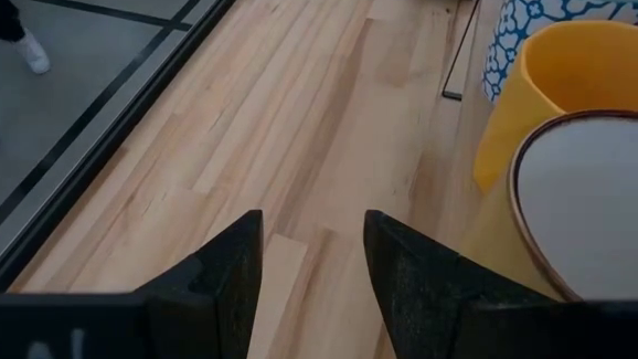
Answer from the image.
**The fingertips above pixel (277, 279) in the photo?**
Yes.

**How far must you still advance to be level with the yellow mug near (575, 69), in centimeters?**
Approx. 12.2 cm.

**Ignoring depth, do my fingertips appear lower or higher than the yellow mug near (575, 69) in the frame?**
Lower.

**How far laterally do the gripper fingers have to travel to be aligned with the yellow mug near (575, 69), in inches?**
6.3 in right.

